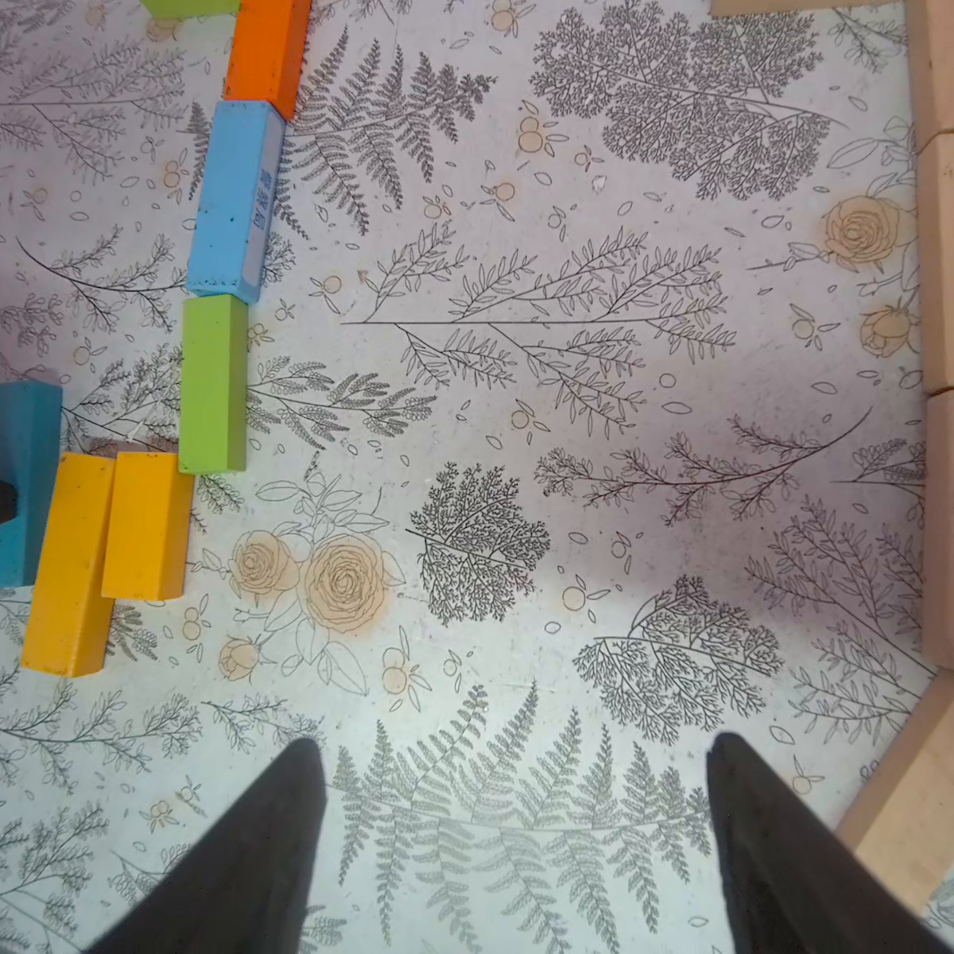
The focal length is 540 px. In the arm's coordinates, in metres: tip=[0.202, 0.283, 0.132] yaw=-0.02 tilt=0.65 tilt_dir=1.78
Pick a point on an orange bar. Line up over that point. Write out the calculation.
Orange bar: pixel (276, 37)
Where the gripper would land: (567, 659)
Error right in the picture: about -0.132 m
Error up in the picture: about 0.261 m
Picture right, in the arm's axes = (cos(yaw), sin(yaw)) = (cos(-0.02), sin(-0.02)) = (1.000, -0.020)
Picture up, in the arm's axes = (-sin(yaw), cos(yaw)) = (0.020, 1.000)
Move = error right * picture right + error up * picture up = -0.132 * (1.000, -0.020) + 0.261 * (0.020, 1.000) = (-0.127, 0.264) m
Goal = tip + move = (0.202, 0.283) + (-0.127, 0.264) = (0.075, 0.547) m
Length of the move = sqrt((-0.127)^2 + 0.264^2) = 0.293 m
Lined up already (within 0.02 m)? 0.293 >= 0.02, so no
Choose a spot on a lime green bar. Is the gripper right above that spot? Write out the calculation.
Lime green bar: pixel (212, 422)
Where the gripper would land: (567, 659)
Error right in the picture: about -0.154 m
Error up in the picture: about 0.091 m
Picture right, in the arm's axes = (cos(yaw), sin(yaw)) = (cos(-0.02), sin(-0.02)) = (1.000, -0.020)
Picture up, in the arm's axes = (-sin(yaw), cos(yaw)) = (0.020, 1.000)
Move = error right * picture right + error up * picture up = -0.154 * (1.000, -0.020) + 0.091 * (0.020, 1.000) = (-0.152, 0.094) m
Goal = tip + move = (0.202, 0.283) + (-0.152, 0.094) = (0.050, 0.377) m
Length of the move = sqrt((-0.152)^2 + 0.094^2) = 0.179 m
Lined up (within 0.02 m)? 0.179 >= 0.02, so no
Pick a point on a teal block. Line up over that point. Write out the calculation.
Teal block: pixel (21, 409)
Where the gripper would land: (567, 659)
Error right in the picture: about -0.253 m
Error up in the picture: about 0.100 m
Picture right, in the arm's axes = (cos(yaw), sin(yaw)) = (cos(-0.02), sin(-0.02)) = (1.000, -0.020)
Picture up, in the arm's axes = (-sin(yaw), cos(yaw)) = (0.020, 1.000)
Move = error right * picture right + error up * picture up = -0.253 * (1.000, -0.020) + 0.100 * (0.020, 1.000) = (-0.251, 0.105) m
Goal = tip + move = (0.202, 0.283) + (-0.251, 0.105) = (-0.049, 0.388) m
Length of the move = sqrt((-0.251)^2 + 0.105^2) = 0.272 m
Lined up already (within 0.02 m)? 0.272 >= 0.02, so no
